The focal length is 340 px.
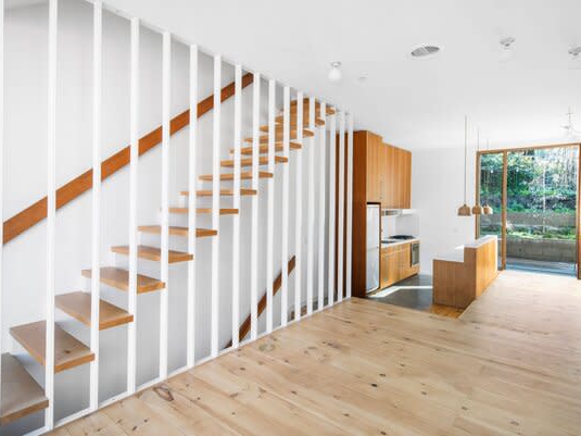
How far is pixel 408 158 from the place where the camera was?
24.9 ft

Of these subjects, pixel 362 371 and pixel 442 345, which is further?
pixel 442 345

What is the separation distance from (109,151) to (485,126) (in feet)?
17.1

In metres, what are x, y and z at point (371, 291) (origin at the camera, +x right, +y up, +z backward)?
(1.38, -1.24, -5.73)

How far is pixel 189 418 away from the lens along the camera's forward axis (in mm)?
2043

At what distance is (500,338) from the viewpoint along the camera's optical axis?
3229 millimetres

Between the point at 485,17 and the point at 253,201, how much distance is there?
229 cm

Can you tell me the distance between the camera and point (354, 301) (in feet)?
14.3

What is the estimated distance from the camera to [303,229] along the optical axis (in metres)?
5.51

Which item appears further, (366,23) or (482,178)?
(482,178)

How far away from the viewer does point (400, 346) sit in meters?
3.01

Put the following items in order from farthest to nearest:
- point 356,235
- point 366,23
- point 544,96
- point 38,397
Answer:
point 356,235, point 544,96, point 366,23, point 38,397

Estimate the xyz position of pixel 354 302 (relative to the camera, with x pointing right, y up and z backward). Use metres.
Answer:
(0.81, -1.07, -4.30)

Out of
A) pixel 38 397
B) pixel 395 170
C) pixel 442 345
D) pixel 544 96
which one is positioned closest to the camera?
pixel 38 397

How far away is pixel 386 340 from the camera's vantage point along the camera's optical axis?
3.12 meters

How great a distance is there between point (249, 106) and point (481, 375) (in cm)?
354

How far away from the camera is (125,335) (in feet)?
10.3

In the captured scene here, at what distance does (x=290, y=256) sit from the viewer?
491cm

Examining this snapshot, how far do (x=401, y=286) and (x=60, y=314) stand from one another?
5257 millimetres

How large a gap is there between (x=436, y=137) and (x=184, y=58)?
4642 mm

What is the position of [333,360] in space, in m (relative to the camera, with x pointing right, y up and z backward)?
(0.35, -1.15, -2.75)

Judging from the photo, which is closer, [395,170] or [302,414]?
[302,414]

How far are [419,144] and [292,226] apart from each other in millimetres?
3534
